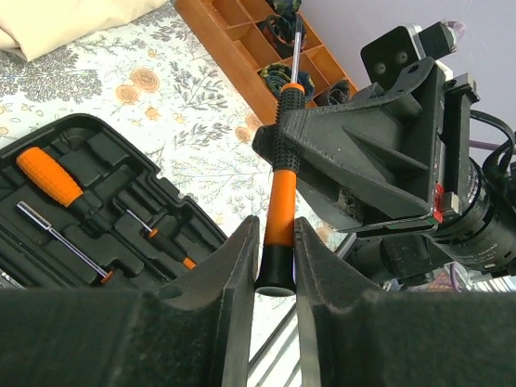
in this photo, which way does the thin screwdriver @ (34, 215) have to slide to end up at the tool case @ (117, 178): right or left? Right
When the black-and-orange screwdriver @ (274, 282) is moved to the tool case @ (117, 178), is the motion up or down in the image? Up
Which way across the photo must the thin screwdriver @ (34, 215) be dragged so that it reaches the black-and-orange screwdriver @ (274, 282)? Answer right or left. Right
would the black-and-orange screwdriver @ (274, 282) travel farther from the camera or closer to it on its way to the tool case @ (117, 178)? Farther
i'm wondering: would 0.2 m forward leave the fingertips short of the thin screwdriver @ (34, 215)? No
